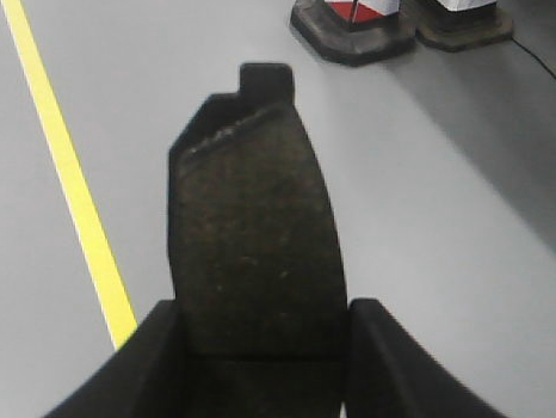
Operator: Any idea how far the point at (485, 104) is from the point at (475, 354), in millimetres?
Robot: ~873 millimetres
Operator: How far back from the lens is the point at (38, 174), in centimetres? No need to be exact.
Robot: ~142 centimetres
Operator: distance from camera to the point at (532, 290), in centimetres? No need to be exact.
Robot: ~137 centimetres
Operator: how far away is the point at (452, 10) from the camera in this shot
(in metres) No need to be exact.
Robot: ~1.95 metres
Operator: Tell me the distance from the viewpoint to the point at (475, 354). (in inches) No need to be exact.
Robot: ~49 inches
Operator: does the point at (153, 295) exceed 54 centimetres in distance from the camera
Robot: yep
